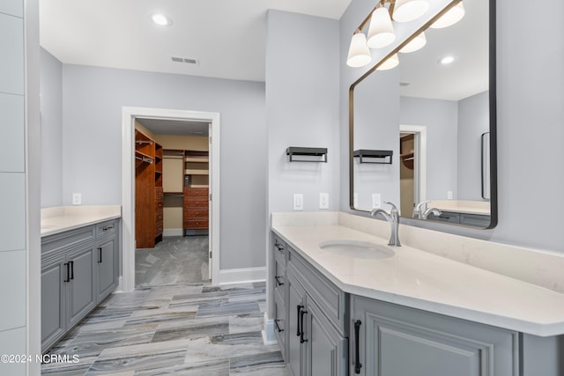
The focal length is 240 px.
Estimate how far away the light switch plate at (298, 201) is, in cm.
194.5
